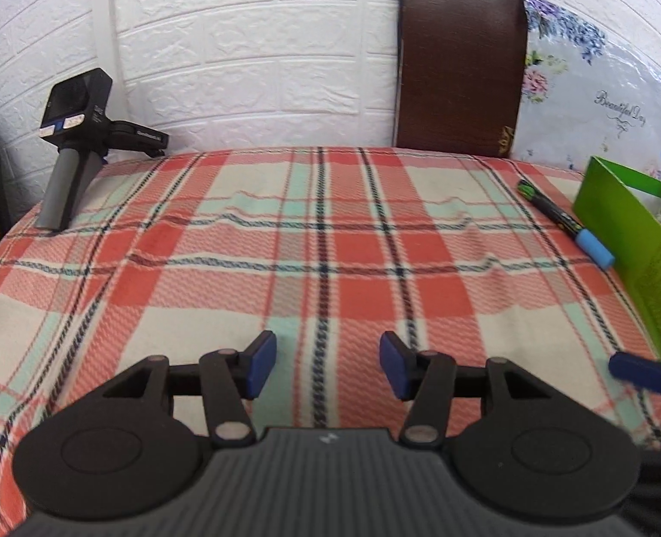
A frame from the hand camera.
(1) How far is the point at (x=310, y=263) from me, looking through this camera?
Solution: approximately 21.2 cm
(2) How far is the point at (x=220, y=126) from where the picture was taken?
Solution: approximately 38.0 cm
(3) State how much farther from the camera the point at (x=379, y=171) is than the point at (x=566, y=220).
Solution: approximately 8.3 cm
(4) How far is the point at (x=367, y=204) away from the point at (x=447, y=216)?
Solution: approximately 7.0 cm
